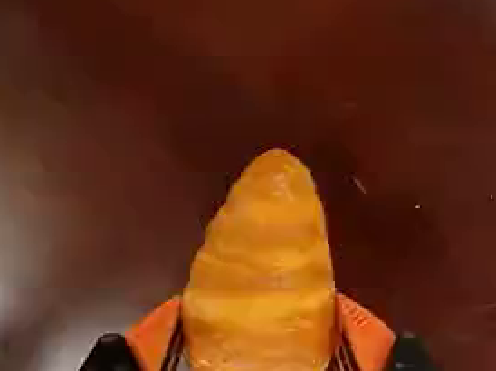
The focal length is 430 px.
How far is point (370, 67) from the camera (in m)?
0.17
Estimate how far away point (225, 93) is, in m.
0.18
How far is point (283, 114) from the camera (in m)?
0.18
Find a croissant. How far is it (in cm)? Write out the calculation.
Position in the image: (259, 301)
Opposite edges: (181, 298), (333, 298)
Size in pixels = 333 - 181 = 152 px
Physical size ≈ 6.1 cm
Distance from the camera = focal length * physical size / size in pixels = 430 * 6.1 / 152 = 17.3 cm
